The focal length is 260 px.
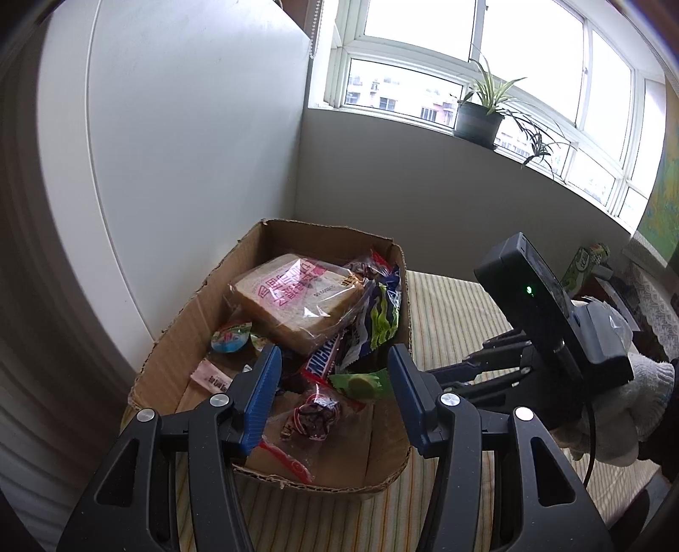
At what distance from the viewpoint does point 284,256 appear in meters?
0.27

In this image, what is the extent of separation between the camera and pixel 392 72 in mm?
1041

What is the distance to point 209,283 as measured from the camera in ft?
0.68

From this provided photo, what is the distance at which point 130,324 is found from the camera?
0.487ft

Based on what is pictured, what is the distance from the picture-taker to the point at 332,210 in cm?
74.9

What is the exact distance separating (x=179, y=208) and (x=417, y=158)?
0.62m

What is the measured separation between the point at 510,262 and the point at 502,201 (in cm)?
75.5

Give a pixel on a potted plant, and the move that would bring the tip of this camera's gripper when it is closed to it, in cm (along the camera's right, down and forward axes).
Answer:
[480,115], offset (40.5, -49.6, 40.2)

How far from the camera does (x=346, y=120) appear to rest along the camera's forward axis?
58.9 cm

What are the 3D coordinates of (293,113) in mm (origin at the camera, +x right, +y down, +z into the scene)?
(-94, -381, 500)

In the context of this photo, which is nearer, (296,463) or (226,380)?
(296,463)

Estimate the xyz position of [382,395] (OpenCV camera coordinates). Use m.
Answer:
(0.033, 0.078, 0.166)

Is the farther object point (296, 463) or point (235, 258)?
point (235, 258)

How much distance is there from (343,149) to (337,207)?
0.570 ft

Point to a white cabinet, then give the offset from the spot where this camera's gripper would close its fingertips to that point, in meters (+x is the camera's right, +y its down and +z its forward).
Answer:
(191, 149), offset (-0.135, -0.160, 0.067)

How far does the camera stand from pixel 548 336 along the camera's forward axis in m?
0.09

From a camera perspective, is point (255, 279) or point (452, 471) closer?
point (452, 471)

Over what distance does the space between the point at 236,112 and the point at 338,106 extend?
114.0 cm

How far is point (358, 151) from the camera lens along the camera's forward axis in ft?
2.09
